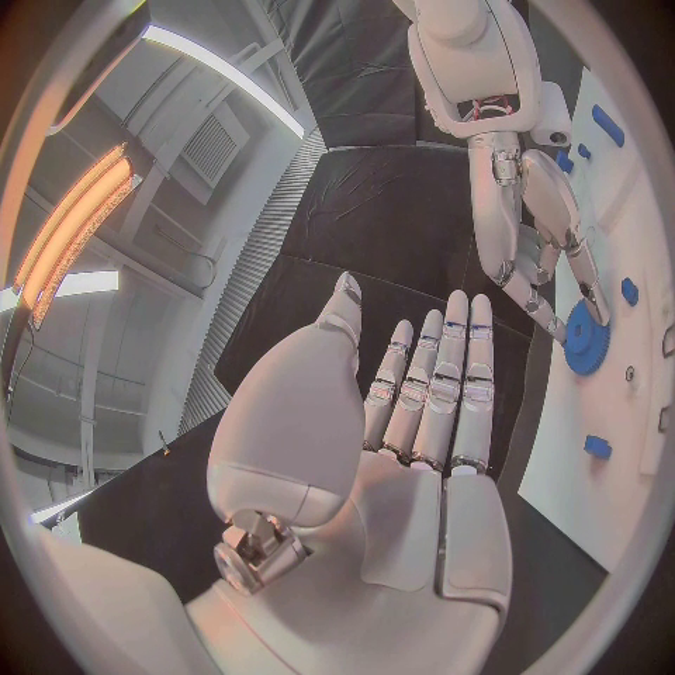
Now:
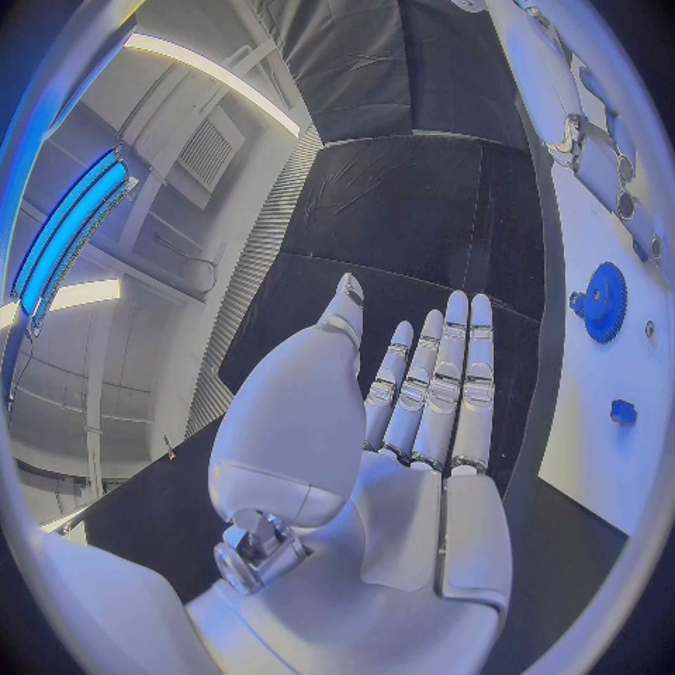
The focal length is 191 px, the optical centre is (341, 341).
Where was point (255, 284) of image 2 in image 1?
[254, 284]
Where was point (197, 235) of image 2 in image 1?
[198, 230]
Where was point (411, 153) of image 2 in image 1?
[413, 164]
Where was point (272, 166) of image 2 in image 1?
[275, 166]
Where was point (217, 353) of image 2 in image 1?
[213, 350]
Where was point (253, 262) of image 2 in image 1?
[253, 262]
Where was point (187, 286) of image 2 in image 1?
[186, 281]
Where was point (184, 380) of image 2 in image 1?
[180, 375]
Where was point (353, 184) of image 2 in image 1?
[355, 191]
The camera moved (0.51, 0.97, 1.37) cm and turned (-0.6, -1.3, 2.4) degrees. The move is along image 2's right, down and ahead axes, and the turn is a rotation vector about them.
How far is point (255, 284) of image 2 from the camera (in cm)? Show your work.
In image 1: (254, 284)
Lens distortion: too large to triangulate
Depth ≈ 119.6 cm
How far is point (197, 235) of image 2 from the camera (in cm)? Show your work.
In image 1: (198, 230)
Lens distortion: too large to triangulate
Depth ≈ 155.0 cm
